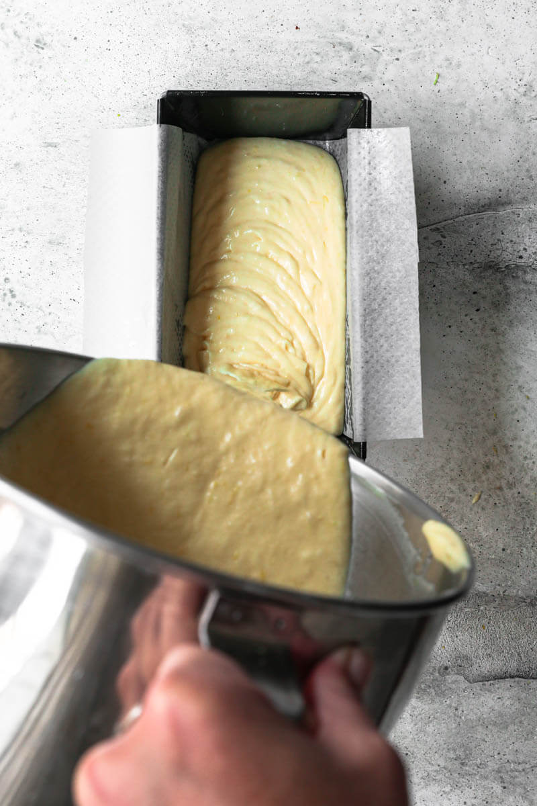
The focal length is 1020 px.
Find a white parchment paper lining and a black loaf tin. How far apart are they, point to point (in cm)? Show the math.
White parchment paper lining: pixel (162, 243), depth: about 59.7 cm
Black loaf tin: pixel (266, 121), depth: about 65.0 cm
Gap in the image plane: about 10.5 cm
Depth gap = 65.0 - 59.7 = 5.3 cm
Total distance = sqrt(gap in the image plane^2 + depth gap^2) = sqrt(10.5^2 + 5.3^2) = 11.8 cm
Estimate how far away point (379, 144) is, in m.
0.62
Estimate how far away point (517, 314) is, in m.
0.68
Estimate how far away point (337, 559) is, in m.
0.41
